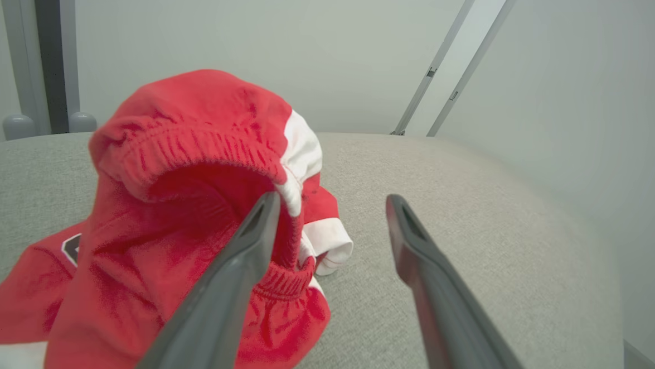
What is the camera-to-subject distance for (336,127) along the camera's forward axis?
3.106ft

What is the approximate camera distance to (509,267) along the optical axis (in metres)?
0.320

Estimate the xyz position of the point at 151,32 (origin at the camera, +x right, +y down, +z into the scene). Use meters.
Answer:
(-0.301, -0.260, 0.463)

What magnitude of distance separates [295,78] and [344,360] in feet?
2.231

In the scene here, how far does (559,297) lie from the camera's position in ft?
1.009

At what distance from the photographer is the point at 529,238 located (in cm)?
40.6

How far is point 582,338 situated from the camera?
0.265m

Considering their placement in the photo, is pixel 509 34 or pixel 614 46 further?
pixel 509 34

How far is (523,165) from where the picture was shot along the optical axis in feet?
2.605

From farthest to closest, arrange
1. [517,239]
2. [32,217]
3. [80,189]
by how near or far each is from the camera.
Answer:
[517,239], [80,189], [32,217]

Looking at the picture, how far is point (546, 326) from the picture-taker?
0.838 feet

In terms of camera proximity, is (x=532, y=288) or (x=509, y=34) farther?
(x=509, y=34)

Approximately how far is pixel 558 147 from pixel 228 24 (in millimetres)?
876

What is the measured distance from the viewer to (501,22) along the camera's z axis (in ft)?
2.994

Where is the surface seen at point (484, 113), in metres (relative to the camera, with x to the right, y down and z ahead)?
(0.550, -0.251, 0.932)

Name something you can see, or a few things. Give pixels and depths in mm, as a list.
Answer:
- seat (454, 212): 382 mm

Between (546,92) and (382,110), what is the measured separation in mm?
522

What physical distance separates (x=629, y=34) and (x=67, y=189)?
1055mm
